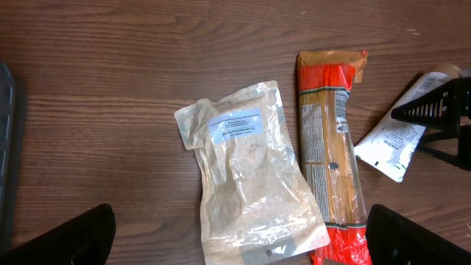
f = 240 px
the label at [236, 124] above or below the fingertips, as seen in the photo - above
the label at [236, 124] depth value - 12 in
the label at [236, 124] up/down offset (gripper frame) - down by 2 in
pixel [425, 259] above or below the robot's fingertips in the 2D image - below
